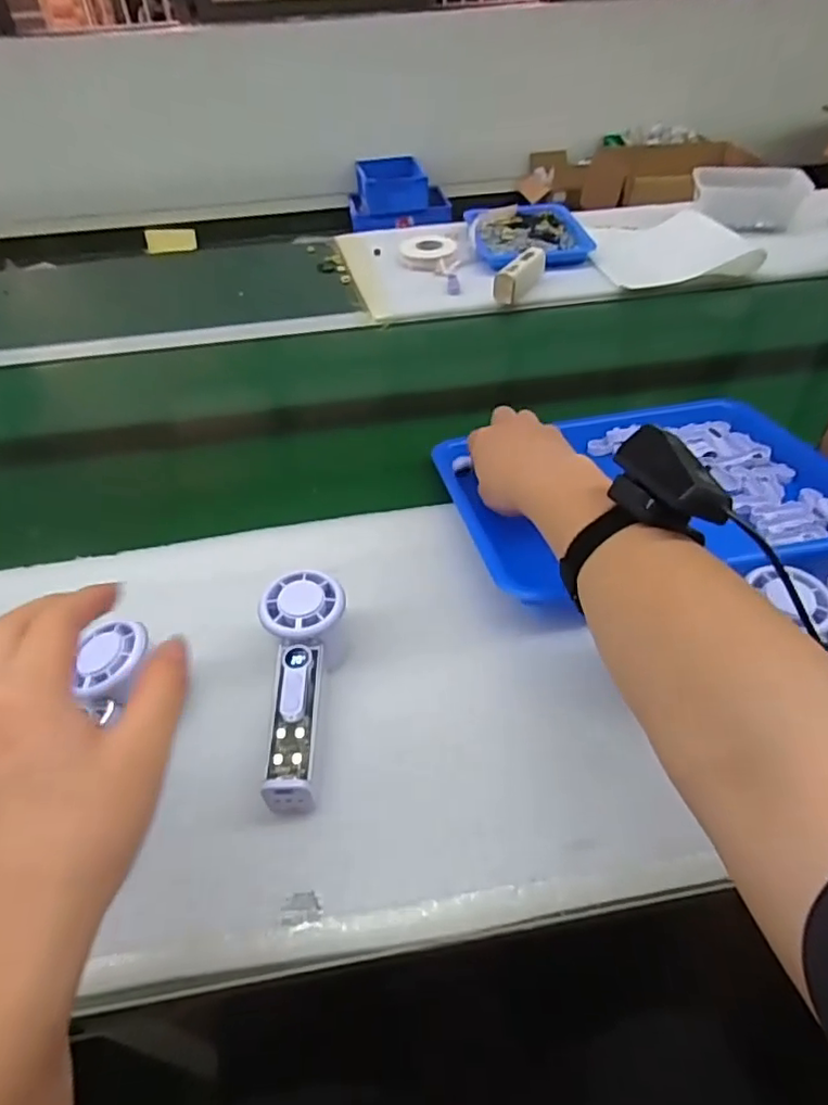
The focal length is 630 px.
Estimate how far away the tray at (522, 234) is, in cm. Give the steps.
Edges: (470, 241), (589, 233)
Physical span ≈ 19.5 cm
Span in the image = √((589 - 470)² + (241 - 233)²) = 119 px
Depth = focal length · physical span / span in the image = 630 · 19.5 / 119 = 103.2 cm
